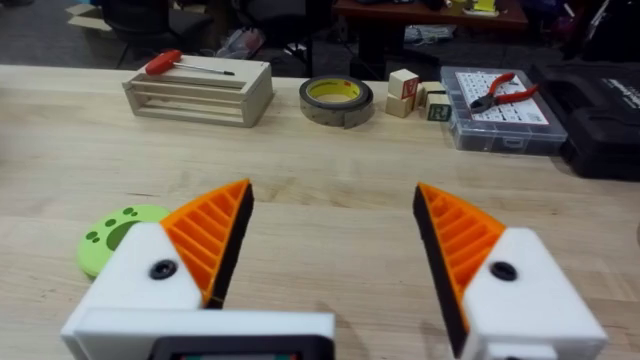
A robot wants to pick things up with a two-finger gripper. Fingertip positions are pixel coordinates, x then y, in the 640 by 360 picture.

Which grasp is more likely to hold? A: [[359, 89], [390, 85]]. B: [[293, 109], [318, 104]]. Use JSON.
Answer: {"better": "B", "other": "finger_hits_object"}

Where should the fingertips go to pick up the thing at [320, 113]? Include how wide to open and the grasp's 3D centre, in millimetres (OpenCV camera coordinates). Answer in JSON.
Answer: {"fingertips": [[343, 99], [376, 96]], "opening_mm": 54, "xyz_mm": [56, -121, 577]}

